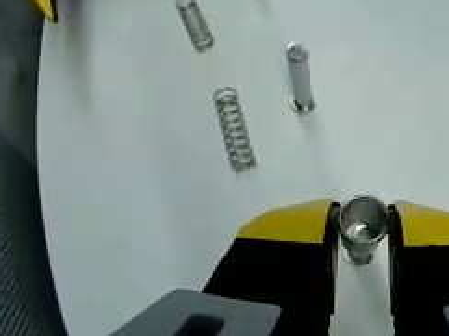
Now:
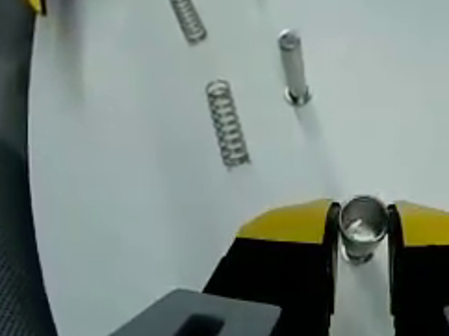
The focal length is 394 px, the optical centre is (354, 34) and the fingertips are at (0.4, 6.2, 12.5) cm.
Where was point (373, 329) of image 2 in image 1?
[373, 329]
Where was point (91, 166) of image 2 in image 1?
[101, 170]
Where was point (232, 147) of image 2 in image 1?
[240, 152]
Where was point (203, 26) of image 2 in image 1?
[210, 34]
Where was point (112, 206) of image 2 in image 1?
[121, 210]
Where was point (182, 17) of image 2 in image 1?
[190, 24]
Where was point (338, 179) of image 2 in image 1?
[341, 183]
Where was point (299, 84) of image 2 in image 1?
[305, 92]
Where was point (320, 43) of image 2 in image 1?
[326, 52]
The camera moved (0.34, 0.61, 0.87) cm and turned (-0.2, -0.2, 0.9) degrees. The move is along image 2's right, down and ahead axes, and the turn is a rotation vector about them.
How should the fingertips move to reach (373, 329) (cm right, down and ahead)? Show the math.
Same point in image 1: (373, 329)
Lens distortion: too large to triangulate
Estimated depth ~ 15.7 cm
Right of the camera ~ 1.0 cm
Down from the camera ~ 14.8 cm
Offset = (right, down, depth) - fingertips = (1.0, 14.8, 15.7) - (0.4, 6.2, 12.5) = (0.6, 8.6, 3.2) cm
If I closed now, would that point be between the fingertips? no
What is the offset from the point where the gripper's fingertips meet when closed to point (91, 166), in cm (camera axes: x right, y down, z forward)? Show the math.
Same point in image 1: (101, 170)
Lens distortion: too large to triangulate
Estimated depth ~ 20.1 cm
Right of the camera ~ -16.8 cm
Down from the camera ~ 8.4 cm
Offset = (right, down, depth) - fingertips = (-16.8, 8.4, 20.1) - (0.4, 6.2, 12.5) = (-17.2, 2.2, 7.6) cm
If I closed now, would that point be between the fingertips? no
